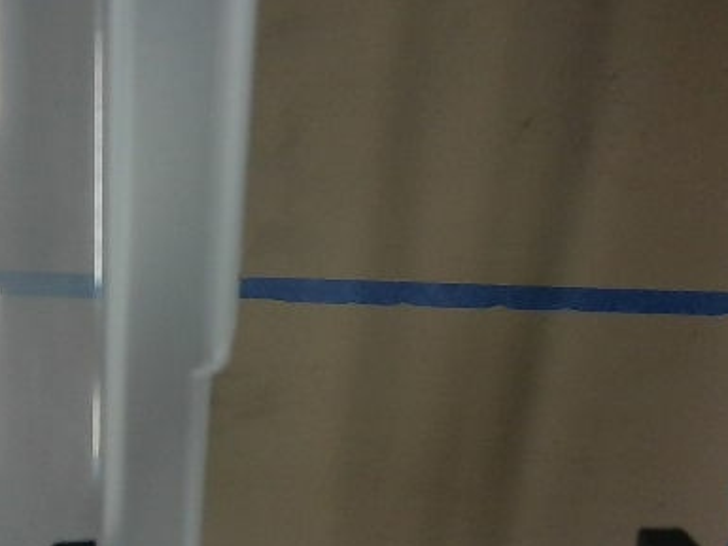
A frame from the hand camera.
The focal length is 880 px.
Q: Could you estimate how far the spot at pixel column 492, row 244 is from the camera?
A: 32.5 cm.
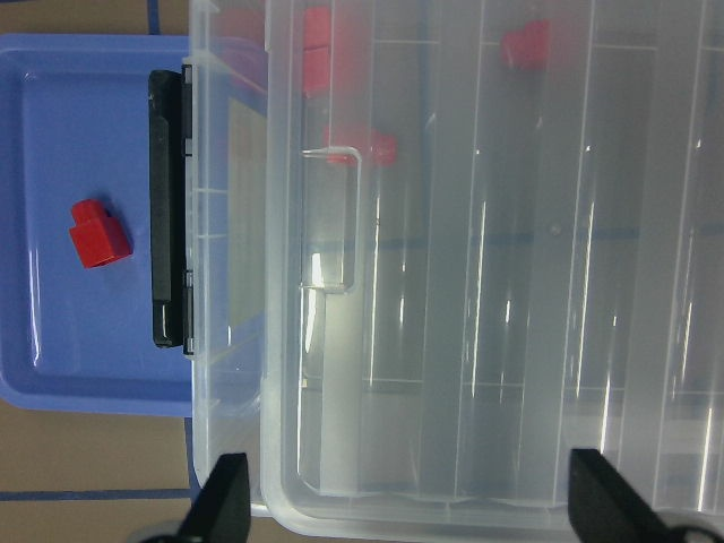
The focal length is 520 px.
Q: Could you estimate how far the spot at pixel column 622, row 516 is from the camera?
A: 11.3 cm.
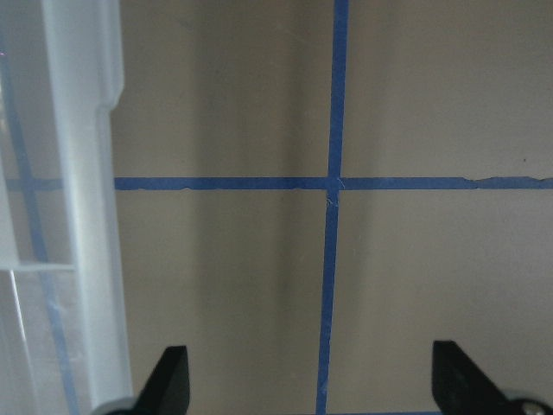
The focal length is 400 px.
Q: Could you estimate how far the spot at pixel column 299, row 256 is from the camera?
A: 34.0 cm.
